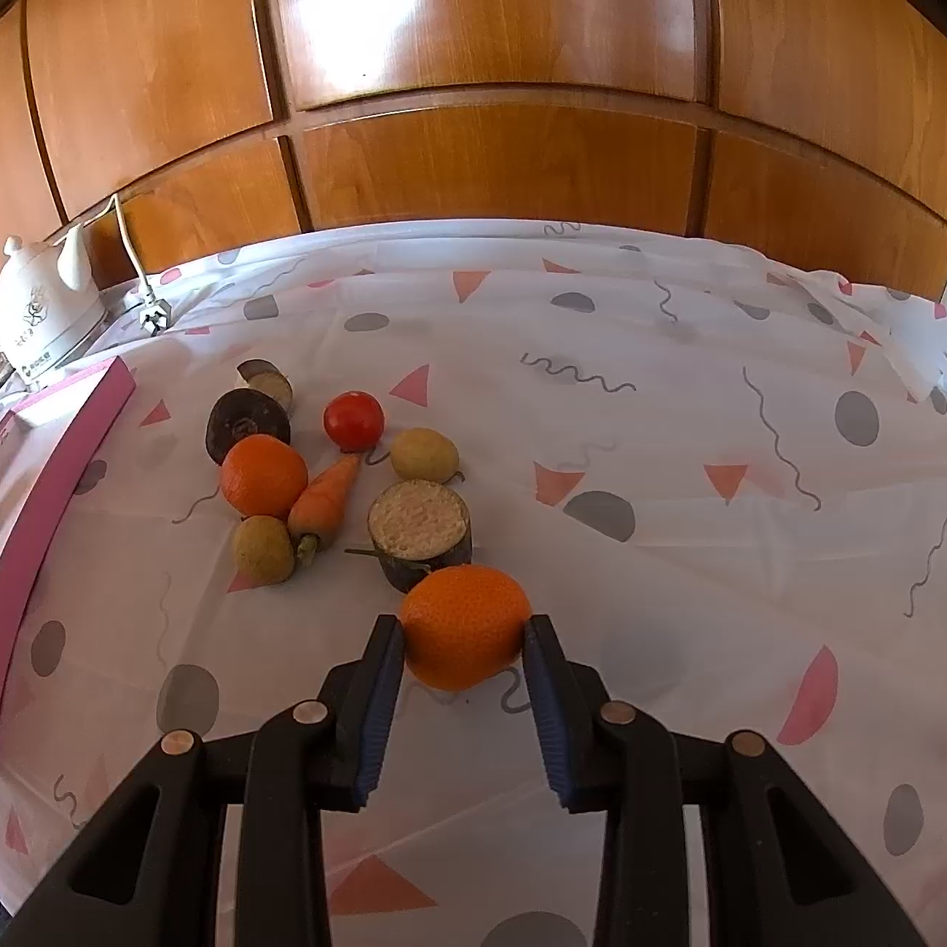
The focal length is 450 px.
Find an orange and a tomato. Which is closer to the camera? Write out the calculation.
Orange: at (463, 634), depth ≈ 11.5 cm
Tomato: at (352, 419), depth ≈ 20.0 cm
Compare the depths: 11.5 < 20.0
Closer to the camera: orange
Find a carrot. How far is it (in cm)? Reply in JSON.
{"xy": [325, 502], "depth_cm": 17.0}
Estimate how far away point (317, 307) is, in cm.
28.9
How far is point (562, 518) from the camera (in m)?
0.173
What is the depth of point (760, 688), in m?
0.119
